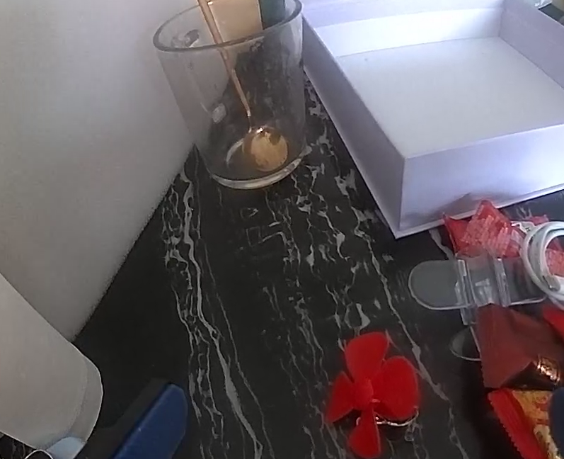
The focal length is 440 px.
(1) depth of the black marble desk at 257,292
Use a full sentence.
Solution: In camera coordinates, the black marble desk at 257,292 has a depth of 9.4 inches.
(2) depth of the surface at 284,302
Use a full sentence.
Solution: In camera coordinates, the surface at 284,302 has a depth of 9.1 inches.
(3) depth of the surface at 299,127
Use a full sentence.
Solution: In camera coordinates, the surface at 299,127 has a depth of 10.9 inches.
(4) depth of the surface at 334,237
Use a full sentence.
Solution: In camera coordinates, the surface at 334,237 has a depth of 10.0 inches.
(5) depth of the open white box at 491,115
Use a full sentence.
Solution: In camera coordinates, the open white box at 491,115 has a depth of 12.0 inches.
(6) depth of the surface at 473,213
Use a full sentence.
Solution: In camera coordinates, the surface at 473,213 has a depth of 9.7 inches.
